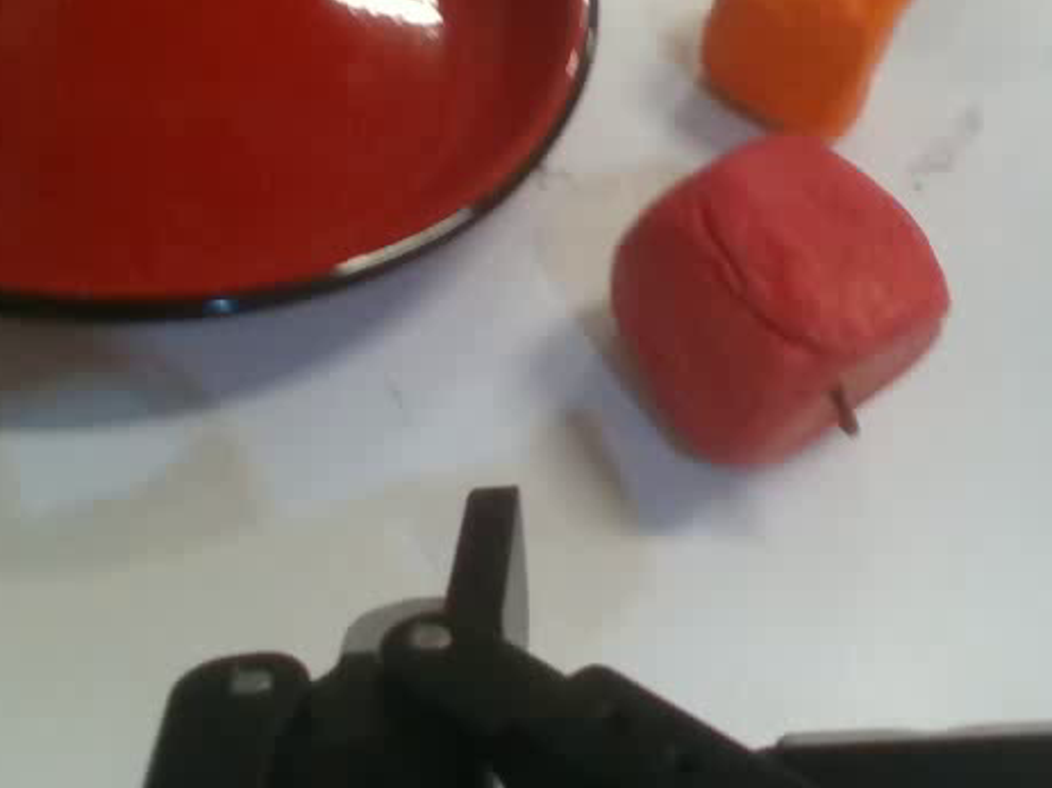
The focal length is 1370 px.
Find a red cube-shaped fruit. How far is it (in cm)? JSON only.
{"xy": [782, 298], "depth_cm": 29.5}
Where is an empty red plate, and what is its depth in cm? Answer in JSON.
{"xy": [182, 10], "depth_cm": 36.7}
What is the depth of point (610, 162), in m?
0.376
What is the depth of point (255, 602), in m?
0.285
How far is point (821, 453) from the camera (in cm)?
34.4
